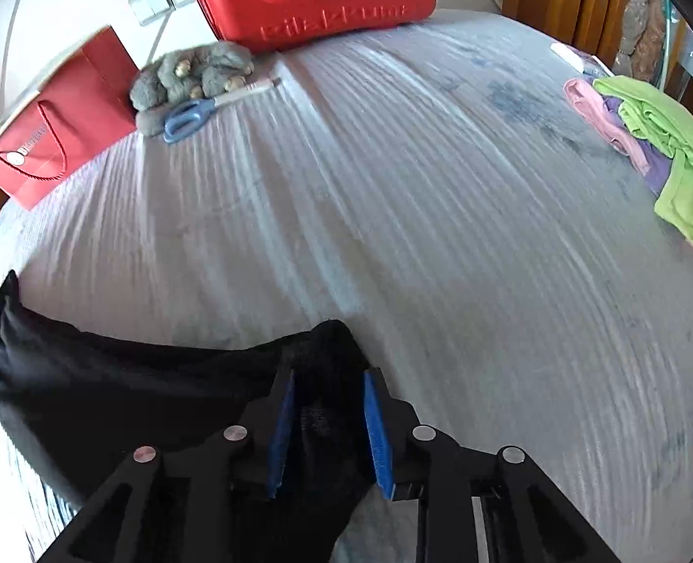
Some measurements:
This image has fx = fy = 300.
camera to the surface at column 560, row 438 distance pls
Give it in mm.
=> 124 mm.
am i right that the surface at column 364, row 479 is further from camera than the surface at column 478, row 99
Write 1 for yes and 0 for no.
=> 0
Tell me how far into the scene the surface at column 496, row 102 sits, measured from the camera. Give it in mm.
=> 236 mm.
I'd like the distance from the camera to the surface at column 466, row 383. Give it in mm.
=> 145 mm.
the surface at column 102, row 241 or the surface at column 560, row 348 nearer to camera
=> The surface at column 560, row 348.
Now find how far the surface at column 466, row 383 is from the surface at column 102, row 241. Give it in mm.
=> 315 mm.
